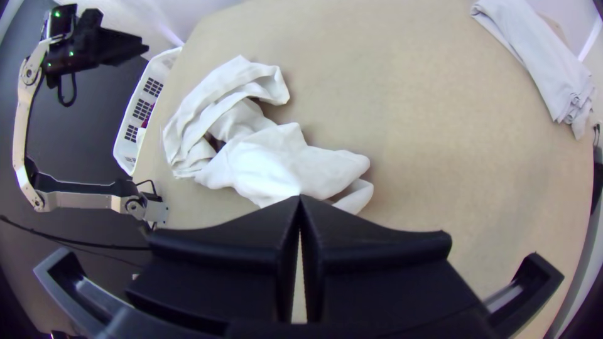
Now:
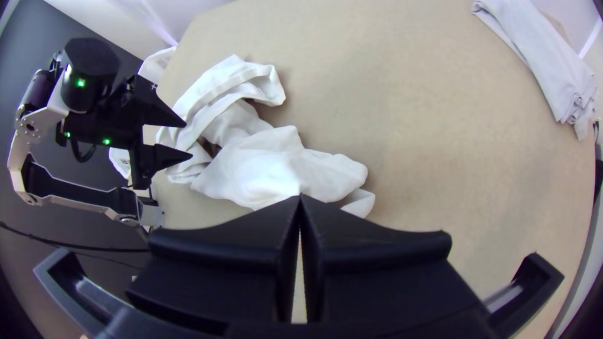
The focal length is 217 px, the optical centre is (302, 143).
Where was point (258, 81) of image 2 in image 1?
[263, 81]
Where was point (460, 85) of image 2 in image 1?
[457, 86]
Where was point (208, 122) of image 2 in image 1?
[214, 119]
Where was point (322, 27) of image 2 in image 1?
[326, 30]
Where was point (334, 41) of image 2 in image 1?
[337, 44]
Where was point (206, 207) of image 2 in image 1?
[209, 202]
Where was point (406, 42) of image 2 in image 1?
[406, 44]
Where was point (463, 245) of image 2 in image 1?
[461, 241]
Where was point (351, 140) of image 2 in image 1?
[352, 137]
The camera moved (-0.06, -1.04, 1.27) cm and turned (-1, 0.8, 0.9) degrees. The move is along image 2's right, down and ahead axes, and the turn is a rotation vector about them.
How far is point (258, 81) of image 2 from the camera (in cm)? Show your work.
Match in image 1: (263, 81)
Lens distortion: small
Without the rotation = (263, 81) rotated by (1, -0.8, -0.9) degrees = (259, 77)
Parallax in y = 77 - 81 = -4 px, too small to triangulate
Estimated depth ≈ 37.2 cm
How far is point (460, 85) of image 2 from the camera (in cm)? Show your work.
Match in image 1: (457, 86)
Lens distortion: too large to triangulate
Estimated depth ≈ 24.7 cm
